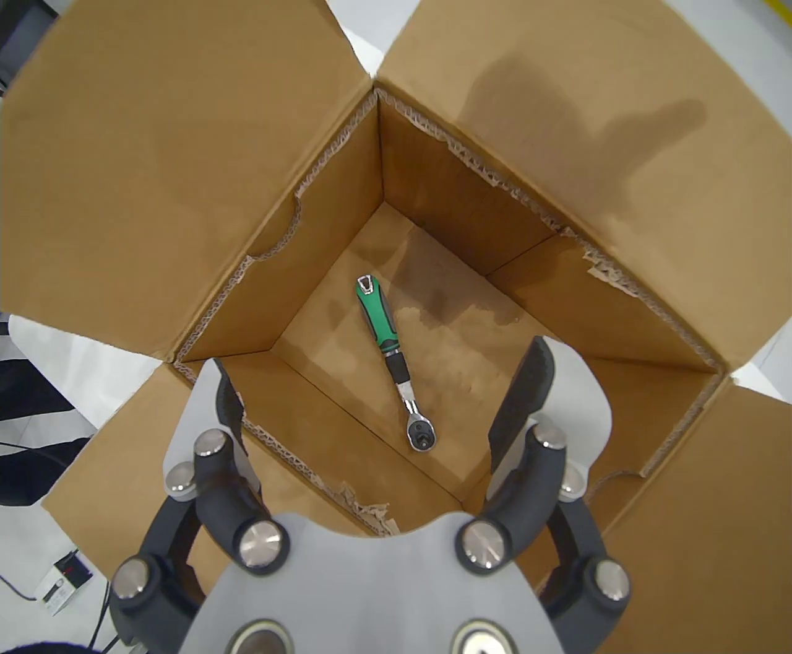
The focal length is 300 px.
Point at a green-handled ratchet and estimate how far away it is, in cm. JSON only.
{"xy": [395, 363], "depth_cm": 32.2}
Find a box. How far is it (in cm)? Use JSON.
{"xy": [434, 186], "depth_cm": 24.2}
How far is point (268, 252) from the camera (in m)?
0.208
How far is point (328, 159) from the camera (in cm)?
19.1
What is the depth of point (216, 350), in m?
0.233
